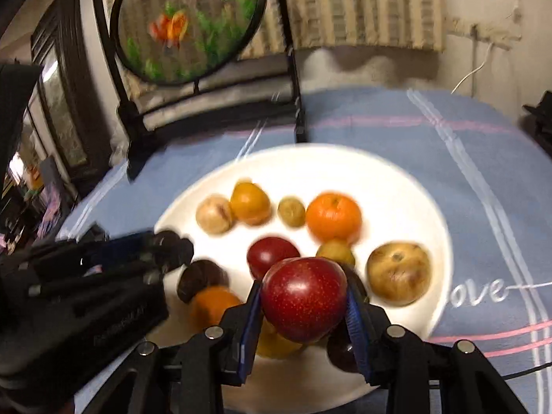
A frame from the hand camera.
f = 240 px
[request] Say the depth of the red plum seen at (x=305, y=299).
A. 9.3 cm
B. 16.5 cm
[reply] A
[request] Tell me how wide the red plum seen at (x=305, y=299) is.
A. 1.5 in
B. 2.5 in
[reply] A
